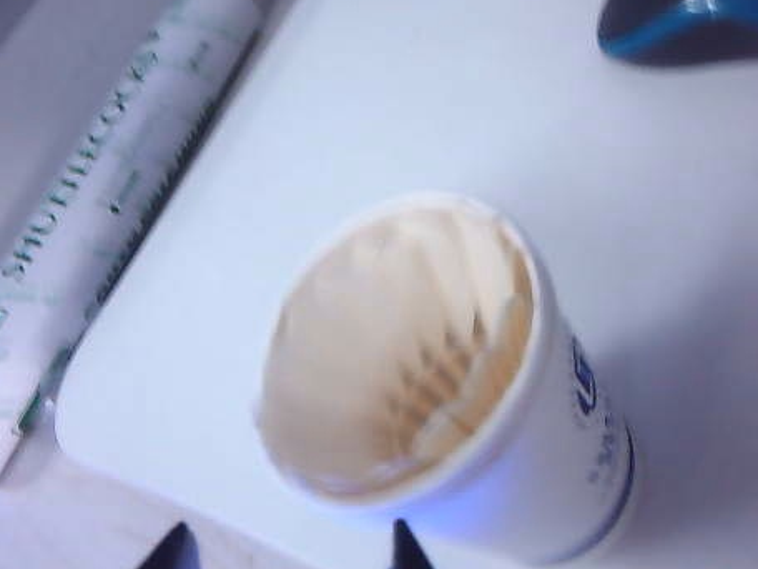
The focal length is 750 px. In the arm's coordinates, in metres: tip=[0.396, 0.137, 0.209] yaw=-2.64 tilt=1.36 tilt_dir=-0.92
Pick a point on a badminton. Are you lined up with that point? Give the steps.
Badminton: at (409, 341)
Going straight down, the gripper lands: below the image
Error right in the image: about -0.014 m
Error up in the image: about 0.066 m
Image right, in the arm's axes = (cos(yaw), sin(yaw)) = (cos(-2.64), sin(-2.64)) = (-0.877, -0.481)
Image up, in the arm's axes = (-sin(yaw), cos(yaw)) = (0.481, -0.877)
Move = error right * image right + error up * image up = -0.014 * (-0.877, -0.481) + 0.066 * (0.481, -0.877) = (0.044, -0.051) m
Target = tip + move = (0.396, 0.137) + (0.044, -0.051) = (0.440, 0.086) m
Length of the move = sqrt(0.044^2 + (-0.051)^2) = 0.067 m
Lined up (within 0.02 m)? 0.067 >= 0.02, so no
